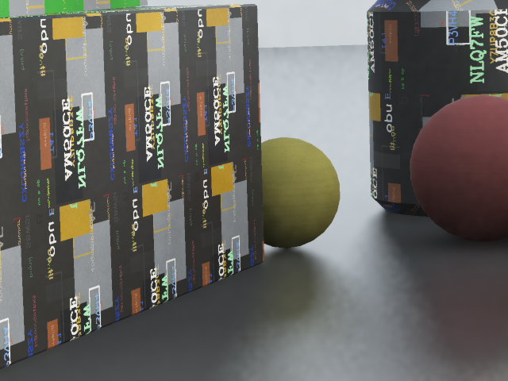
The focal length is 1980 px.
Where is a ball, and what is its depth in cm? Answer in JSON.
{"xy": [297, 192], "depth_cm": 74.5}
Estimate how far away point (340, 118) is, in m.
1.466
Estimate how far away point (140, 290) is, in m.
0.623
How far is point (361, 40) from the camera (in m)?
3.072
